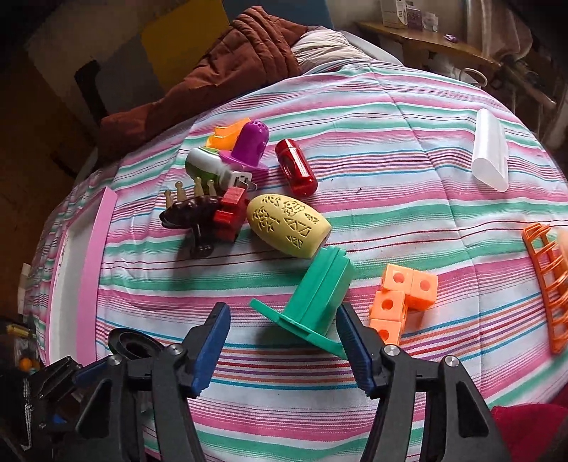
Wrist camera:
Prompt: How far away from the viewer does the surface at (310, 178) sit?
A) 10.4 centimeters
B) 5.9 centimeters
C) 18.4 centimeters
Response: C)

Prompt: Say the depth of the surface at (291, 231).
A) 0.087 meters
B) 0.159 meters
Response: B)

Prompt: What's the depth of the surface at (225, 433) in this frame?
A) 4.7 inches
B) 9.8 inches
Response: A)

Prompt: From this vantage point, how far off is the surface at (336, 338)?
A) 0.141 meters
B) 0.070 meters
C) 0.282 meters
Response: A)

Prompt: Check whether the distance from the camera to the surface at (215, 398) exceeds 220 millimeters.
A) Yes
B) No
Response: B)

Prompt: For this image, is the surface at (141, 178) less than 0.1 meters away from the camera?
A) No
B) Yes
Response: A)

